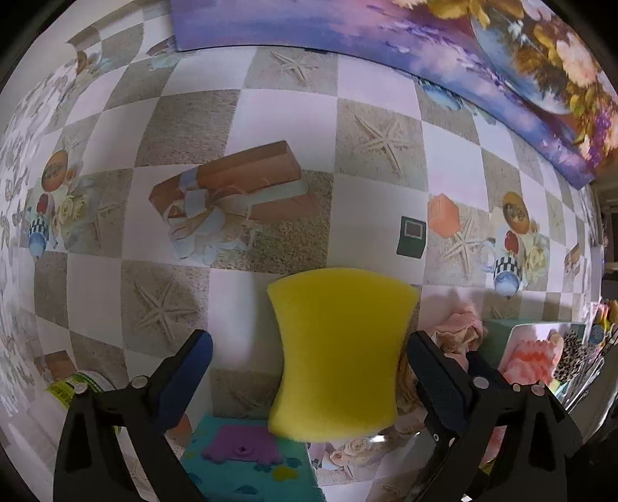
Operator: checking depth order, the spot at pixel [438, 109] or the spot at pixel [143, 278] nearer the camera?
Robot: The spot at pixel [143, 278] is nearer the lens.
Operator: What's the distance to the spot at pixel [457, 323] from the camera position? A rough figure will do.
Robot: I'd estimate 13 cm.
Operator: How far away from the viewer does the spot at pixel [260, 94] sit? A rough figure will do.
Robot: I'd say 13 cm.
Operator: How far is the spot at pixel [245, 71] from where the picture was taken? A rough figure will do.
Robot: Looks like 13 cm.
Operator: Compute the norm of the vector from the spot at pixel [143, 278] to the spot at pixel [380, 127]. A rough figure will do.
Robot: 19 cm
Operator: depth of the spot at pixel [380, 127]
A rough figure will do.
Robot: Maybe 14 cm.
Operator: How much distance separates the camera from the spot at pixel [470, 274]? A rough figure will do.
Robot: The spot at pixel [470, 274] sits about 15 cm away.
